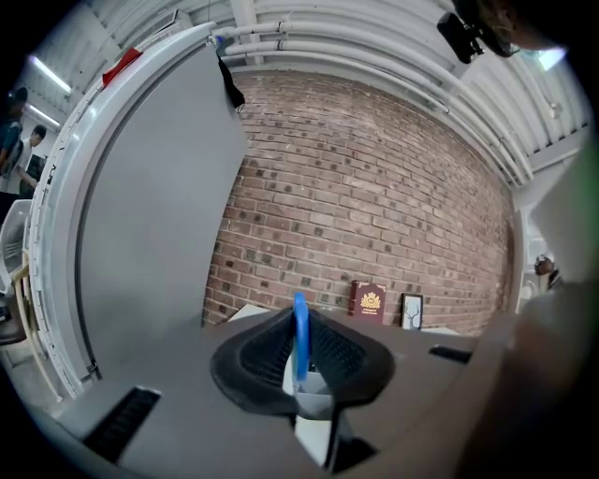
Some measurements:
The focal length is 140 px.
Between the surface at (265, 113) and the surface at (384, 173), the distance is 33.0 inches.
Between the surface at (277, 202) and the surface at (289, 164), the distance is 8.9 inches.
Between the surface at (317, 175) and the surface at (376, 123), the distance is 25.5 inches.
From the lens, the surface at (289, 164) is about 27.2 inches away.
The surface at (376, 123) is at a depth of 29.0 inches.
Measured from the camera, the surface at (263, 109) is 29.1 inches away.
The surface at (317, 175) is at a depth of 26.9 inches.
